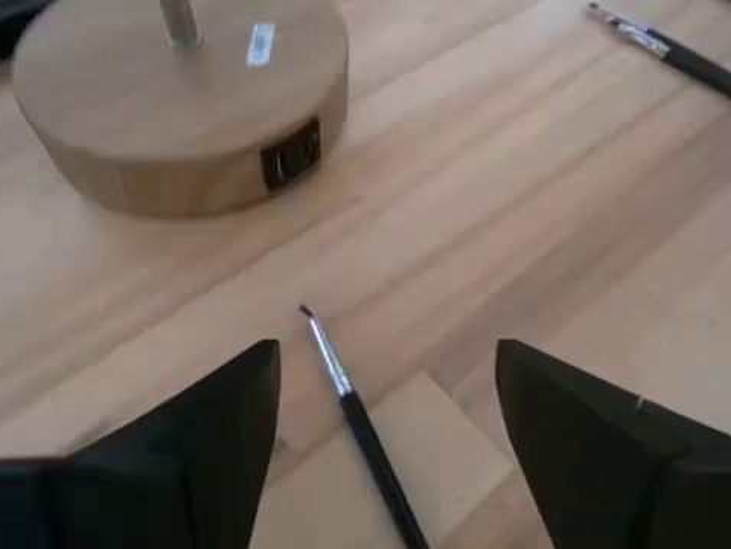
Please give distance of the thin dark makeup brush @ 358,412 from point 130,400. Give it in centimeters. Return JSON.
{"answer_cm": 7.3}
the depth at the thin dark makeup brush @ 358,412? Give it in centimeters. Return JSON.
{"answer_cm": 15.5}
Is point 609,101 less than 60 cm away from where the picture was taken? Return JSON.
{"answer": true}
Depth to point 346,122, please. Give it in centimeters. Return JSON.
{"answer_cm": 22.7}
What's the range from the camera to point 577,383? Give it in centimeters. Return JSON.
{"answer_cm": 8.1}
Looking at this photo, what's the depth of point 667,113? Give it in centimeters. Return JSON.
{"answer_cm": 24.5}
